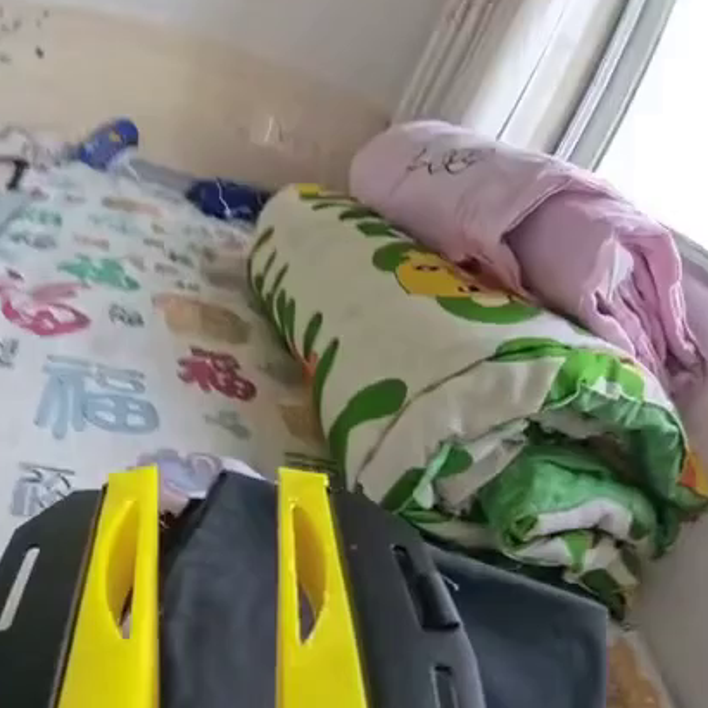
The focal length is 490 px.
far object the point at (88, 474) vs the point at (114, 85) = The point at (114, 85).
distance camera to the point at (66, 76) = 2.84 m.
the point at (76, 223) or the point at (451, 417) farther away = The point at (76, 223).
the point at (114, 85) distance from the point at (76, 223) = 1.95 m.
